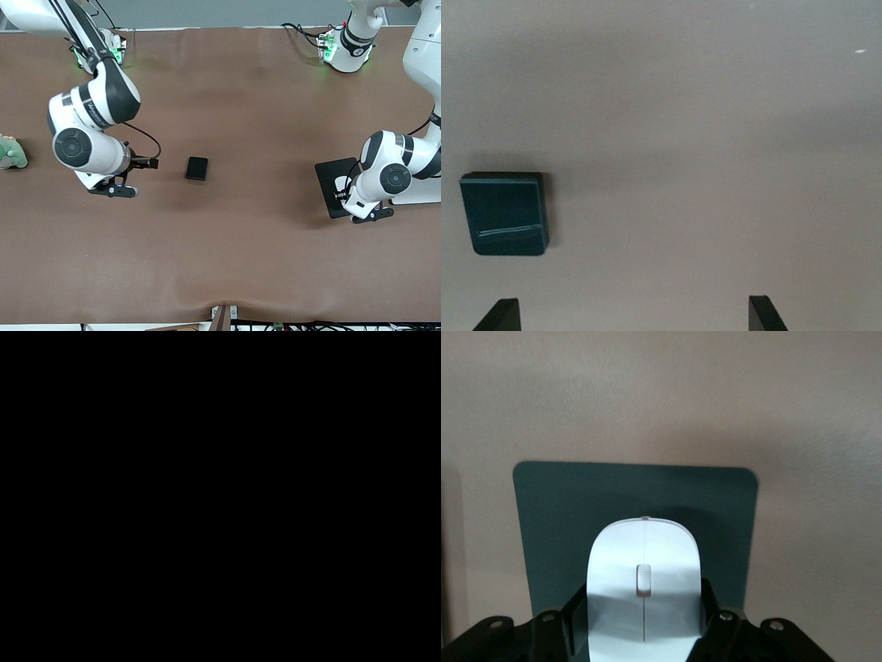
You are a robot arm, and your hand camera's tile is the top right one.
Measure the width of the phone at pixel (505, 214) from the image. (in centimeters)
Approx. 7.4 centimeters.

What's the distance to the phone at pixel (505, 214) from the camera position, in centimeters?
Approx. 35.8 centimeters.

